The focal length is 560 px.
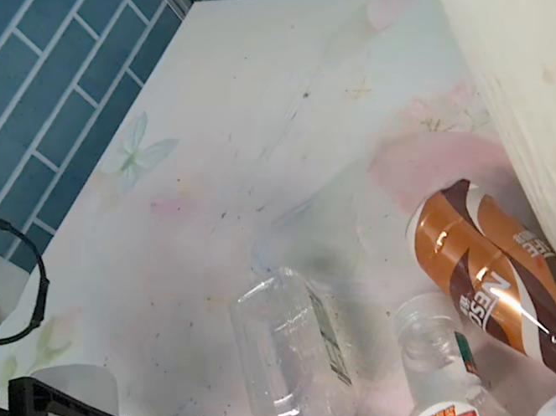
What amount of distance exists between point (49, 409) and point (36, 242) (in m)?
0.483

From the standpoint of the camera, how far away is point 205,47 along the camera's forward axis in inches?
28.76

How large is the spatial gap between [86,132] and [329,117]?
0.373m

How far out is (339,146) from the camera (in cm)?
51.2

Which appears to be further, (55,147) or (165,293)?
(55,147)

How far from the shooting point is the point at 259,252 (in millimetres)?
498

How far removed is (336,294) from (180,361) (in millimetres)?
151

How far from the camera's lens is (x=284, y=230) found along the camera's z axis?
19.45 inches

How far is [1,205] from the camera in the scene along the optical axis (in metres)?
0.717

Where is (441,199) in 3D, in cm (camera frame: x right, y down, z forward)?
(10.1, -0.3, 33.8)

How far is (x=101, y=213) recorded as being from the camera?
0.671 meters

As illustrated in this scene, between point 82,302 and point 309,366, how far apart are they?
1.094 feet

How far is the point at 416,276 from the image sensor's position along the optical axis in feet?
1.298

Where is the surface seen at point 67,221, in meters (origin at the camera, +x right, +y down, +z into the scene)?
(-0.238, 0.022, 0.703)

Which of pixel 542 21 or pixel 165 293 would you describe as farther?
pixel 165 293

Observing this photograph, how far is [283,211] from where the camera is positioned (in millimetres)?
507

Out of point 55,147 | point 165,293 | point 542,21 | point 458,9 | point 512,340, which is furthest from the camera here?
point 55,147

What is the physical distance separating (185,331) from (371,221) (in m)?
0.186

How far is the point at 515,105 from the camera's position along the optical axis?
0.655 feet

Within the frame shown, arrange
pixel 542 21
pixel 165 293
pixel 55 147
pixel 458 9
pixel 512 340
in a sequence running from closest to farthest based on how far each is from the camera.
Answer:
pixel 542 21 → pixel 458 9 → pixel 512 340 → pixel 165 293 → pixel 55 147

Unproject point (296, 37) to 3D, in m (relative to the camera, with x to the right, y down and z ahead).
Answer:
(0.026, -0.162, 0.635)

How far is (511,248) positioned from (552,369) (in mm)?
75
